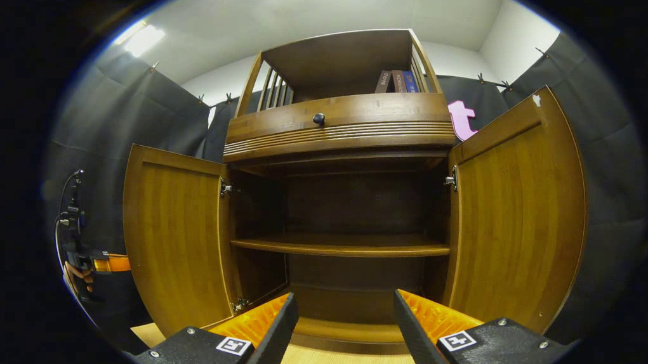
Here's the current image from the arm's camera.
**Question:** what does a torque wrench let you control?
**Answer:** how tightly a bolt or nut is turned

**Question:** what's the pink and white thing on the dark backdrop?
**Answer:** it's a decoration shaped like a lowercase letter t.

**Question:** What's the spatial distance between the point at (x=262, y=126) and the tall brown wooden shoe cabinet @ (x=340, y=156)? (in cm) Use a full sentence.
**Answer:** The estimated distance from the tall brown wooden shoe cabinet @ (x=340, y=156) to the point at (x=262, y=126) is 22.8 centimetres.

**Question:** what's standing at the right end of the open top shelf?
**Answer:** it looks like a few books leaning together.

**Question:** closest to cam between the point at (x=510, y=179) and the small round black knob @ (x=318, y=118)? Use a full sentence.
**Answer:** In the depth comparison of the point at (x=510, y=179) and the small round black knob @ (x=318, y=118), the closer one is the point at (x=510, y=179).

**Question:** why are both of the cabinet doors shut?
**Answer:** they aren't, both are wide open.

